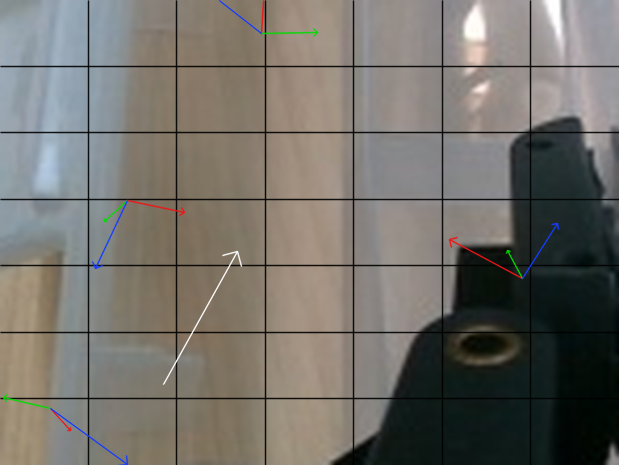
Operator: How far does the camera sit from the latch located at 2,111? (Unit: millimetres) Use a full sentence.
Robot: The estimated depth of the latch located at 2,111 from the camera is 221 mm.
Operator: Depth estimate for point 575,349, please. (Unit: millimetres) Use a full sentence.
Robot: The z-distance from the camera to point 575,349 is 80 mm.
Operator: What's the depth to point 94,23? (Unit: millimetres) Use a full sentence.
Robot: Measured from the camera, point 94,23 is 194 mm away.
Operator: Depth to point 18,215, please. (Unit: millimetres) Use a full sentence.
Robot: Point 18,215 is at a depth of 195 mm.
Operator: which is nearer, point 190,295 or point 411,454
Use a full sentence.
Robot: Comparing point 190,295 and point 411,454, the smaller distance from the camera belongs to point 411,454.
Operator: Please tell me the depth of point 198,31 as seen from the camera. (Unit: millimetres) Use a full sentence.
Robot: Relative to the camera, point 198,31 sits at a depth of 301 mm.
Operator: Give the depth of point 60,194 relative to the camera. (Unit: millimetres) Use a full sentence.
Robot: Judging by eye, point 60,194 is 185 mm from the camera.
